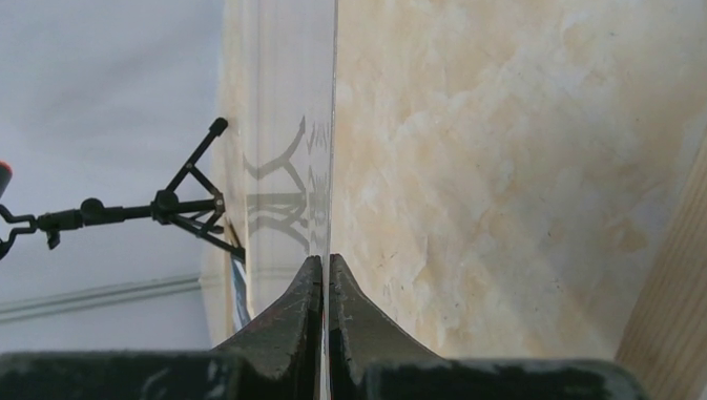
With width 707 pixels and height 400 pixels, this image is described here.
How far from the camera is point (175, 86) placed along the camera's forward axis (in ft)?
1.95

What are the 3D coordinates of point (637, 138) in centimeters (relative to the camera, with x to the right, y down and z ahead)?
(6.4, -1.4, 10.5)

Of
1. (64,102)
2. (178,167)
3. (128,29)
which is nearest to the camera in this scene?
(128,29)

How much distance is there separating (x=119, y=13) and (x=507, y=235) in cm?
50.8

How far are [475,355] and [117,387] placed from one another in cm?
15.2

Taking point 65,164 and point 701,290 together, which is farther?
point 65,164

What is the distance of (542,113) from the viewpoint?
0.13 m

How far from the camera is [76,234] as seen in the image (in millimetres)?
776

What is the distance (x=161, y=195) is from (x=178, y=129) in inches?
7.71

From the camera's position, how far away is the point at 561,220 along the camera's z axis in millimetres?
125

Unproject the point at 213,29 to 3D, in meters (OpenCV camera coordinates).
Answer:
(-0.167, -0.204, 0.537)

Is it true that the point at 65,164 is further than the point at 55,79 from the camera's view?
Yes

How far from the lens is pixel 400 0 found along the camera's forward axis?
0.19m

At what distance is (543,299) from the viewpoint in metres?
0.13

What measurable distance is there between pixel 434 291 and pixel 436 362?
15.4cm

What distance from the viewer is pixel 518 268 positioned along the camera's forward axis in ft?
0.46

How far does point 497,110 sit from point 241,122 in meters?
0.37

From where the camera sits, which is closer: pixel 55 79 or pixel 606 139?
pixel 606 139

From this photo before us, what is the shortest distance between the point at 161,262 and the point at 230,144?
0.52 meters

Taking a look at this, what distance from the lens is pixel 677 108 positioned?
0.317 feet

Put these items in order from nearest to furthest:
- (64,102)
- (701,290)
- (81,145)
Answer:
(701,290)
(64,102)
(81,145)

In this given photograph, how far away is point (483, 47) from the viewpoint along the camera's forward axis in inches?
5.74

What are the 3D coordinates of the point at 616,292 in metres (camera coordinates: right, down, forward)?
(0.064, 0.023, 0.113)
